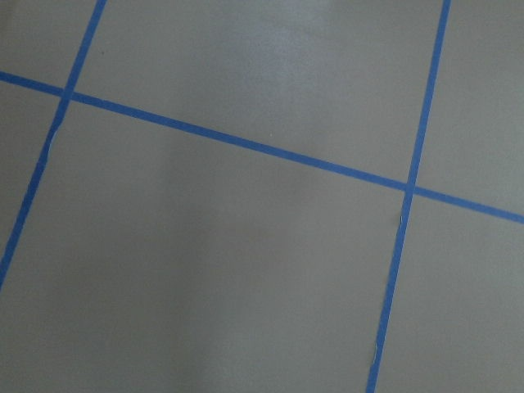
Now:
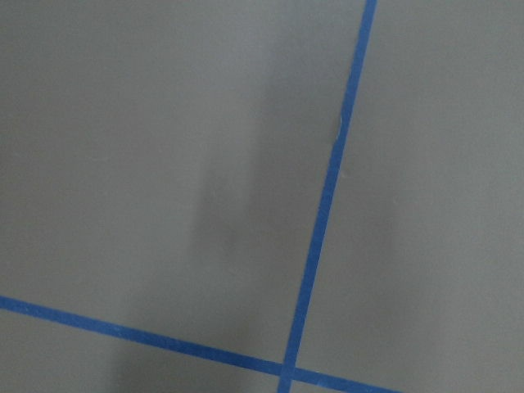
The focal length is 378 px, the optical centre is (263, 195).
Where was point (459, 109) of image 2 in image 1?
[462, 334]
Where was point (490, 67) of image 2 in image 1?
[484, 300]
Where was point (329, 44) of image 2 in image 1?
[367, 282]
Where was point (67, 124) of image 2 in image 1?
[157, 353]
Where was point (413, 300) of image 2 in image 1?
out of view
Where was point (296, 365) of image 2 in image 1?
out of view
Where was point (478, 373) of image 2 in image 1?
out of view
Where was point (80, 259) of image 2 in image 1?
out of view
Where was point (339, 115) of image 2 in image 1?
[374, 341]
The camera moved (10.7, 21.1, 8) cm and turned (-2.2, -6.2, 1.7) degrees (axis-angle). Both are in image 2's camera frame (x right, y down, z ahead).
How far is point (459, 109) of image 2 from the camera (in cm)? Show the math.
In image 1: (462, 334)
Lens distortion: small
Corrected for the turn = (462, 334) rotated by (2.2, 6.2, -1.7) degrees = (519, 320)
Disparity in y = 320 − 109 = 211 px
Pixels from centre = 320 − 195 = 125 px
Depth = (focal length × move down − pixels from centre × move ahead) ÷ disparity = (378 × 21.1 − 125 × 8) ÷ 211 = (7975.8 − 1000) ÷ 211 = 6975.8 ÷ 211 = 33.1 cm
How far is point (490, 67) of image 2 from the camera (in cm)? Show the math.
In image 1: (484, 300)
Lens distortion: small
Corrected for the turn = (484, 300) rotated by (2.2, 6.2, -1.7) degrees = (543, 284)
Disparity in y = 284 − 67 = 217 px
Pixels from centre = 284 − 195 = 89 px
Depth = (focal length × move down − pixels from centre × move ahead) ÷ disparity = (378 × 21.1 − 89 × 8) ÷ 217 = (7975.8 − 712) ÷ 217 = 7263.8 ÷ 217 = 33.5 cm
